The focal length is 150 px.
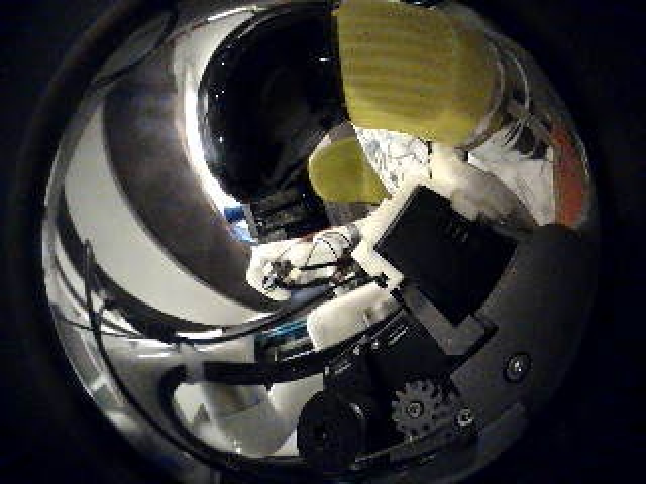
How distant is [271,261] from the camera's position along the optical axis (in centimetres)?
59.1

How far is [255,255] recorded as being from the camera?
0.607m

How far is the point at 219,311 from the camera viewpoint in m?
2.225

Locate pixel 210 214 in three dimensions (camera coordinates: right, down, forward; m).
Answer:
(-1.951, -0.425, 2.307)

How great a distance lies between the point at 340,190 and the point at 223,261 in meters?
2.358

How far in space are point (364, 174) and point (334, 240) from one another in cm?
73.5

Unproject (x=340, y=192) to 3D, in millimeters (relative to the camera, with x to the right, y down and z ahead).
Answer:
(133, -342, 1097)

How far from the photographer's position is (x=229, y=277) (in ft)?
7.805

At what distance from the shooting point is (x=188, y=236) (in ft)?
5.313

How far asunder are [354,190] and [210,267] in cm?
222.7

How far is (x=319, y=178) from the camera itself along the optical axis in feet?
3.304

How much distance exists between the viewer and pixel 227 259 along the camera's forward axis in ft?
8.191

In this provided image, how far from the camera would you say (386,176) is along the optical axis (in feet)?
1.464

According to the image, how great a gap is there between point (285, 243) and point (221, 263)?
7.543ft

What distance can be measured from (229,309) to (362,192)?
2.799m

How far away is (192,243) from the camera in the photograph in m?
1.682

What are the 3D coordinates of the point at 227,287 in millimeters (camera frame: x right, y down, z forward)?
(-1567, 803, 2214)

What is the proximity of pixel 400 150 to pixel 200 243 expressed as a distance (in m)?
2.514
